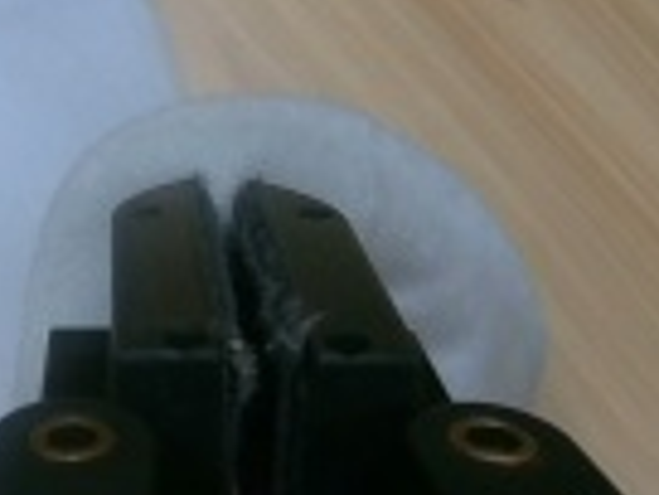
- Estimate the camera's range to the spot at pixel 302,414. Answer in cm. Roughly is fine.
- 8cm
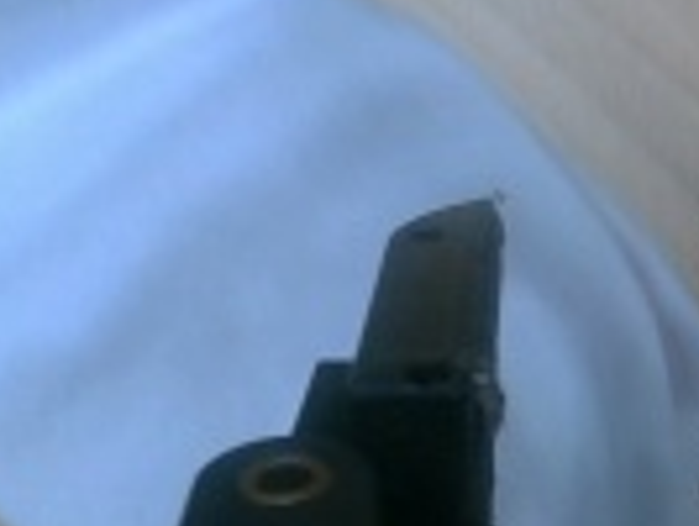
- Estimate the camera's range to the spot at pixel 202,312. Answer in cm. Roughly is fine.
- 16cm
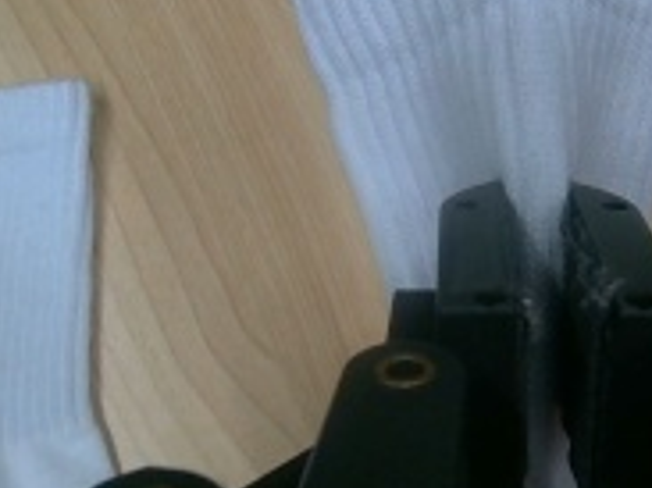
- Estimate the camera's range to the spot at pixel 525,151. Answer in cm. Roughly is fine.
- 11cm
